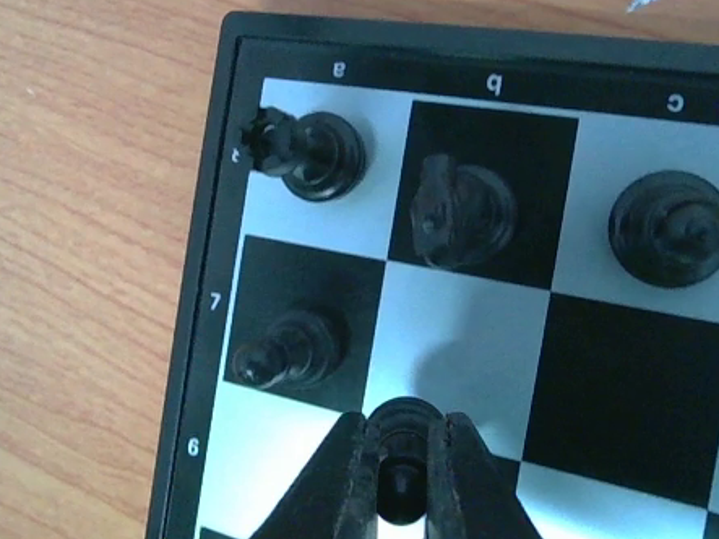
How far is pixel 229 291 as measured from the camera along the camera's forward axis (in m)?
0.137

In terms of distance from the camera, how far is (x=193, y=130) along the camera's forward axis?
15.7 centimetres

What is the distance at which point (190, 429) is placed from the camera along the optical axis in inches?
5.57

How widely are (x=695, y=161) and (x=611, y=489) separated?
0.059 m

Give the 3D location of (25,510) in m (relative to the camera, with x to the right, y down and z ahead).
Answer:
(-0.089, 0.064, 0.180)

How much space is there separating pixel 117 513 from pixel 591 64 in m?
0.155

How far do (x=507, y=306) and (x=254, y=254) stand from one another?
53mm

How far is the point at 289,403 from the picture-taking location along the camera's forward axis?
13.3 cm

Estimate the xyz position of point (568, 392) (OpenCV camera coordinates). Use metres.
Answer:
(0.037, 0.022, 0.113)

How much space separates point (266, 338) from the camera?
116mm

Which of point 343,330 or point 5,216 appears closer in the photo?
point 343,330

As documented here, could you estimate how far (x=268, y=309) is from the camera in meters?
0.133

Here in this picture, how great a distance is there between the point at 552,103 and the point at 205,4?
0.302 feet

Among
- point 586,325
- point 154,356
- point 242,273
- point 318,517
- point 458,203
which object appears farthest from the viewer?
point 154,356

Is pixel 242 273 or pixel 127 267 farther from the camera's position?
pixel 127 267

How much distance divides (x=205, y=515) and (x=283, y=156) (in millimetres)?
83

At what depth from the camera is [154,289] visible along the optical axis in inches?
6.42

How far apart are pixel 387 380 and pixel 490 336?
2.2cm

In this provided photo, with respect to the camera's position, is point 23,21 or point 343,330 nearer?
point 343,330

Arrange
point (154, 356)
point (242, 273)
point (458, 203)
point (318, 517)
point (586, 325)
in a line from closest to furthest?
point (318, 517) → point (458, 203) → point (586, 325) → point (242, 273) → point (154, 356)

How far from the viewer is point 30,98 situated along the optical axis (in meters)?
0.175

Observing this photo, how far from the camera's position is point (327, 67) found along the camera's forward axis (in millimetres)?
126

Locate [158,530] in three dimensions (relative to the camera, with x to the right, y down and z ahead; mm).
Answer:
(-44, 57, 146)
